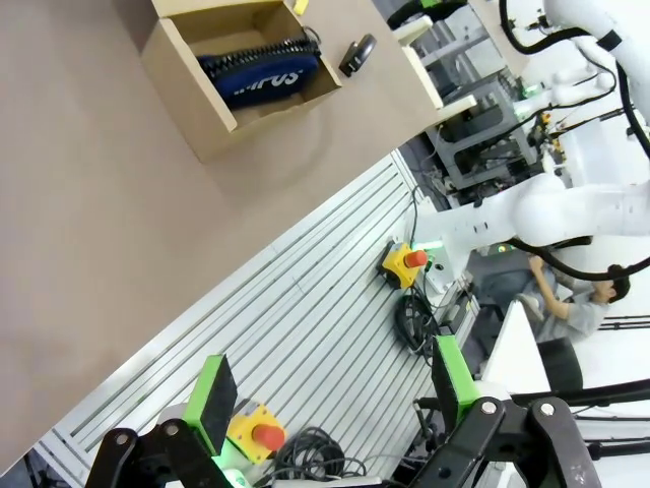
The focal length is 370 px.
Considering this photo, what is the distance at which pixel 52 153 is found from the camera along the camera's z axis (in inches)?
12.82

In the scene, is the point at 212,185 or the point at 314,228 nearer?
the point at 212,185

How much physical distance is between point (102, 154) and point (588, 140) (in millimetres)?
2729

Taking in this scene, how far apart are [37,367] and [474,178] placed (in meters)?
2.72

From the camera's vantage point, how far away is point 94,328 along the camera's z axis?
0.33 meters

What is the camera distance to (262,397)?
0.60 metres

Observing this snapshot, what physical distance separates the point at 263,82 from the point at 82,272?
33.1cm

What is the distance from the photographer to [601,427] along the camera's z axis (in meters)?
1.58

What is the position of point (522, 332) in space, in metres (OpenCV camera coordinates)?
(0.701, 0.296, 1.164)

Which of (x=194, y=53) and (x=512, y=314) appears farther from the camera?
(x=512, y=314)

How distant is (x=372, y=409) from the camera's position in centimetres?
76.1

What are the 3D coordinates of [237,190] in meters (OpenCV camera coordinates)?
(-0.120, -0.080, 0.488)

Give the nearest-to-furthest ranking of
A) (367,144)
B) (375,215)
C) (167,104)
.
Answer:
(167,104) → (367,144) → (375,215)

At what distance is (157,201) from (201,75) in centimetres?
15.8

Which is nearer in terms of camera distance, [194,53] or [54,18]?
[54,18]

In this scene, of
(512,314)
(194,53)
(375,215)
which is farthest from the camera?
(512,314)

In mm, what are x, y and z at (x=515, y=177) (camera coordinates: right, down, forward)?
(1347, -512, 2351)

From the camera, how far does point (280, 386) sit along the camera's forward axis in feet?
2.05

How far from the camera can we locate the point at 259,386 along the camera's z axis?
1.956 ft

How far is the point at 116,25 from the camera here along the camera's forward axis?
39.1cm

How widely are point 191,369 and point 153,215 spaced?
260 mm

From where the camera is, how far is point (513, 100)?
2135mm

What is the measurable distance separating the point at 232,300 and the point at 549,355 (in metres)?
1.49
